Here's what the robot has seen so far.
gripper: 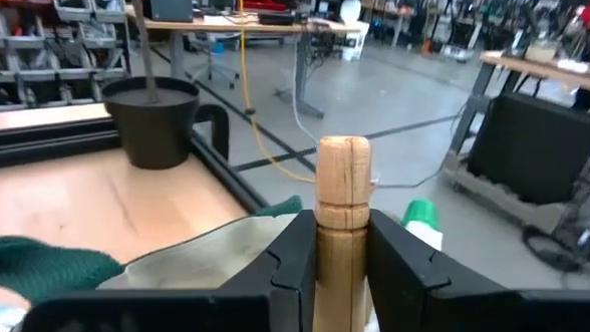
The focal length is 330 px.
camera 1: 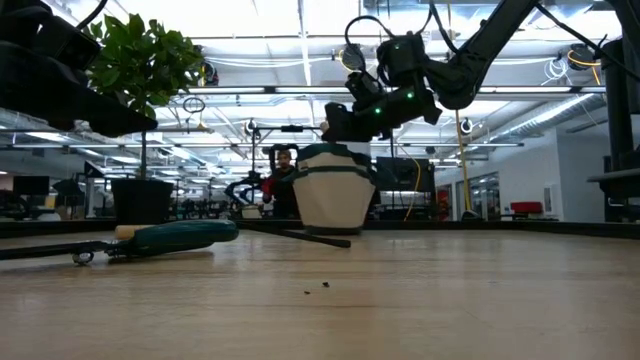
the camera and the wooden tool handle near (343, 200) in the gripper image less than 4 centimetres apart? No
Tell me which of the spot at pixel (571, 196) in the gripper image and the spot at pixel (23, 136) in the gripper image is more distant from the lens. The spot at pixel (571, 196) in the gripper image
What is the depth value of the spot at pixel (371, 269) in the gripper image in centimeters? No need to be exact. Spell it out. Nine centimetres
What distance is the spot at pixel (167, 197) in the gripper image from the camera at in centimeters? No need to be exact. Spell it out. Forty centimetres
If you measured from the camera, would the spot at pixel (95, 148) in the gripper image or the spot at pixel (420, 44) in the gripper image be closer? The spot at pixel (95, 148) in the gripper image
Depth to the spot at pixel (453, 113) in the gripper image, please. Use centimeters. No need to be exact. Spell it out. Three hundred fifty centimetres
